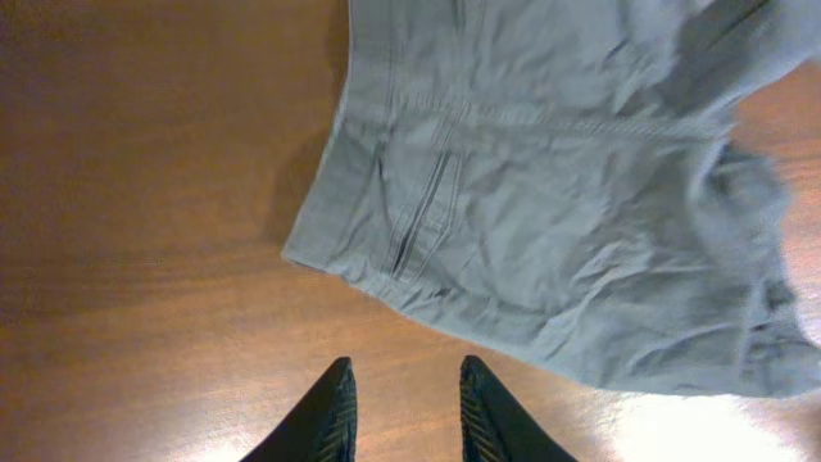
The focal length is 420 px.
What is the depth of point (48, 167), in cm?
38.4
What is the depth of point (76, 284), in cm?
38.6
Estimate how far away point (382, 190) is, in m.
0.373
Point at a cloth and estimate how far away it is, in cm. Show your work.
Pixel: (540, 204)
Endpoints: (307, 198), (787, 198)
Apparent size = 787 − 307 = 480 px
Actual size ≈ 41.3 cm
Depth = focal length × actual size ÷ apparent size = 420 × 41.3 ÷ 480 = 36.1 cm
